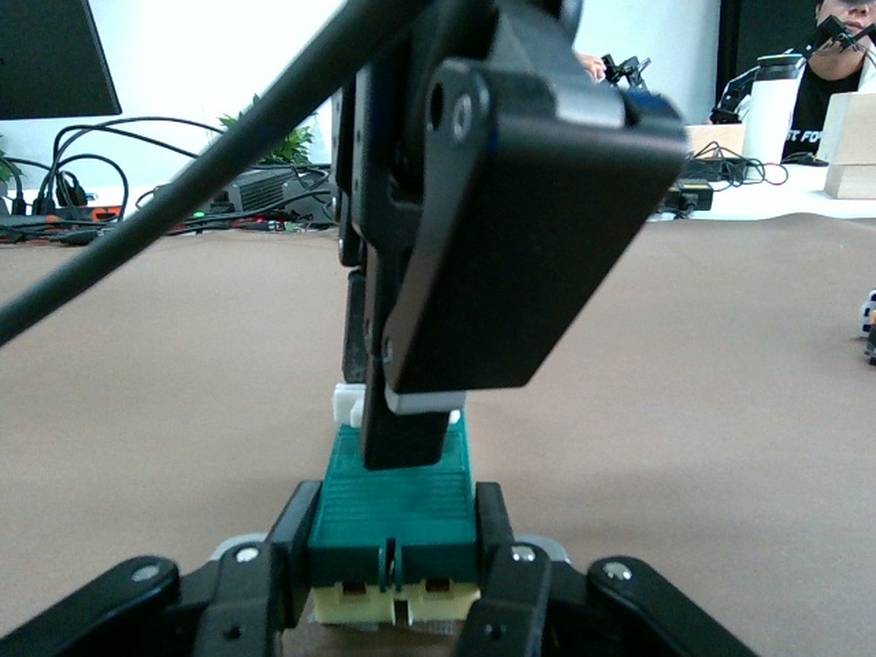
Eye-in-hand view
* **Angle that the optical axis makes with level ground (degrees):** 22
